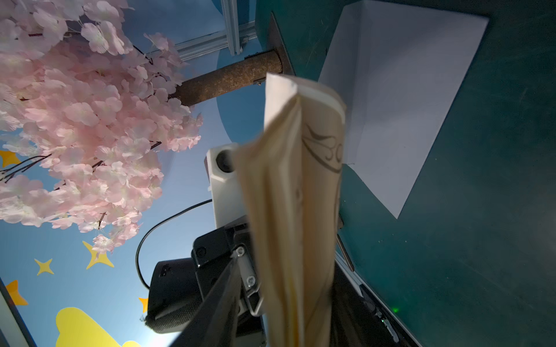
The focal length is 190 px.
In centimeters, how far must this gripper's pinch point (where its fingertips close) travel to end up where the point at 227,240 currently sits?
6.7

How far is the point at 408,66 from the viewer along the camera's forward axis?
0.554ft

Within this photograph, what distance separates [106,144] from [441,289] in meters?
0.534

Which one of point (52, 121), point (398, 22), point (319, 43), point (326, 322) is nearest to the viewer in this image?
point (326, 322)

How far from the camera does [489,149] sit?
135 millimetres

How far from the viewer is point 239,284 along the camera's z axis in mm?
94

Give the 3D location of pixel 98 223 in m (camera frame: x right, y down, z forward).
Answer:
(-0.367, 0.118, 0.398)

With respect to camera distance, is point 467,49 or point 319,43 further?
point 319,43

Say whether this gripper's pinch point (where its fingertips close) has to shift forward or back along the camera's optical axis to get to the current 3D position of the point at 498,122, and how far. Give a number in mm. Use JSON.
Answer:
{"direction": "forward", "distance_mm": 30}

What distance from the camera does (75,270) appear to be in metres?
0.611

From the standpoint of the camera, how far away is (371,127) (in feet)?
0.803

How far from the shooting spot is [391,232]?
284mm

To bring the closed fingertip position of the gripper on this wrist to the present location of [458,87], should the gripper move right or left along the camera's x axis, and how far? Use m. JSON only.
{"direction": "right", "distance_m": 0.128}

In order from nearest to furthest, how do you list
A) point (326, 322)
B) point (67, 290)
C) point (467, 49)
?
point (326, 322) → point (467, 49) → point (67, 290)

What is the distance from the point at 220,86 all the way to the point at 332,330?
47.3cm

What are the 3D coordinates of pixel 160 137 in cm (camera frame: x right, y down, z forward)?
(-24.1, -4.7, 39.9)

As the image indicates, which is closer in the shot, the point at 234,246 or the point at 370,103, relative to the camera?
the point at 234,246

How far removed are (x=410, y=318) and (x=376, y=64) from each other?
378 mm

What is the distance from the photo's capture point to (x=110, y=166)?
0.304 meters

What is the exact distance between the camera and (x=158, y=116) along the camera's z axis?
38.0cm

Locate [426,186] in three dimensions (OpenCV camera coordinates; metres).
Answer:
(0.149, 0.023, 0.197)

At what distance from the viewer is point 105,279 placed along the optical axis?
24.58 inches

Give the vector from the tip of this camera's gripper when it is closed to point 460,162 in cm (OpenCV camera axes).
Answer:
(14.6, -5.0, 6.2)

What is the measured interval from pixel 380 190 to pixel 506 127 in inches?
6.41

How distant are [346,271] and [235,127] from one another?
0.539 metres

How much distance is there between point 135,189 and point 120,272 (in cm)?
50.0

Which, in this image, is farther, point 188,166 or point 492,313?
point 188,166
